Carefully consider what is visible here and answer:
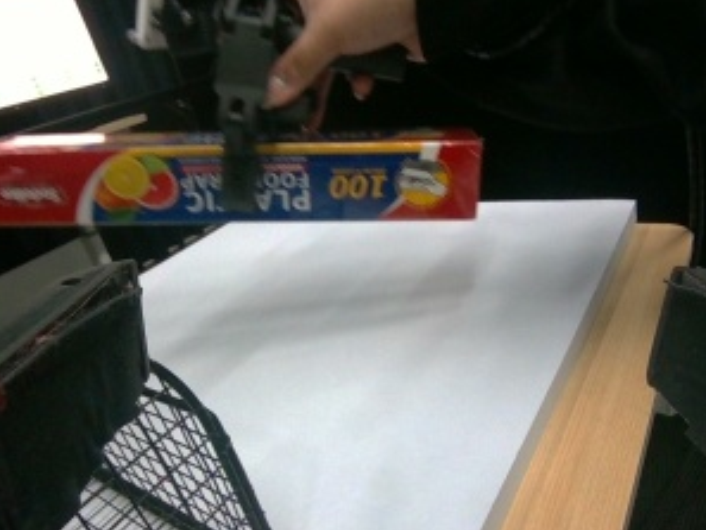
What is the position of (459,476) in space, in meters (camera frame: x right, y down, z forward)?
(0.054, 0.107, 0.260)

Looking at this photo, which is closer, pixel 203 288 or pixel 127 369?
pixel 127 369

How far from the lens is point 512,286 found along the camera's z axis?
0.410 metres

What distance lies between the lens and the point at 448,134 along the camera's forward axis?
1.106ft

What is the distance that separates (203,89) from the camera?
1450 millimetres

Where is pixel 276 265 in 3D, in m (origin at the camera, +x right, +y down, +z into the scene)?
(-0.082, 0.000, 0.555)

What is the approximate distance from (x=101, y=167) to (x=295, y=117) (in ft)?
0.453

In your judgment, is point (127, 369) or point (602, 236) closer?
point (127, 369)

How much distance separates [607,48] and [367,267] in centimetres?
27.9

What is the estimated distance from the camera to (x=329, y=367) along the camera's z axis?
1.214 ft

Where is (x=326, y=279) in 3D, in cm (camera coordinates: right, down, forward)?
(-2.5, 1.4, 49.6)

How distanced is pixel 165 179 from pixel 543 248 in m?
0.315

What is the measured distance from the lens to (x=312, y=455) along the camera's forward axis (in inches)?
11.65

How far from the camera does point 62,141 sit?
1.197 feet

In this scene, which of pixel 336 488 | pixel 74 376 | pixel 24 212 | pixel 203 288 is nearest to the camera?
pixel 74 376

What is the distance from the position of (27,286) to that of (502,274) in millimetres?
1968

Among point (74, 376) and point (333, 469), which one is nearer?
point (74, 376)

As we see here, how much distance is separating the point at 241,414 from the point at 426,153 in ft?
0.685

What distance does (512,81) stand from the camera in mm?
318

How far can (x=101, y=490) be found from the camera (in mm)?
287

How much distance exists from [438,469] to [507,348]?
0.108 metres

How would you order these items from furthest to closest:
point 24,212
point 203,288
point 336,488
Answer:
point 203,288
point 24,212
point 336,488

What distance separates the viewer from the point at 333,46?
305mm
